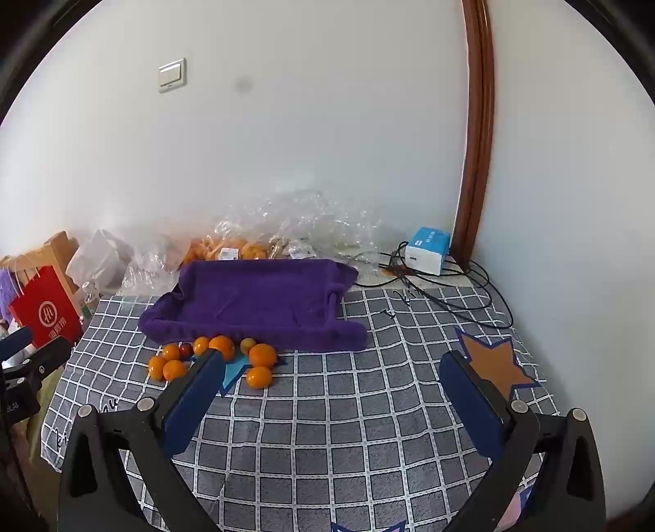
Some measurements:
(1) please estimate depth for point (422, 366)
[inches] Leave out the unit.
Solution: 13.6
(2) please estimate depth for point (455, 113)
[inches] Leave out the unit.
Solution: 19.9
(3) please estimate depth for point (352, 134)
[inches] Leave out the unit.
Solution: 21.5
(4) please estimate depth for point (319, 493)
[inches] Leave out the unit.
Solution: 8.1
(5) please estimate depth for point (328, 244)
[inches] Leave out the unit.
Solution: 23.6
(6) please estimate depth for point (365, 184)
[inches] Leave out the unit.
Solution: 24.3
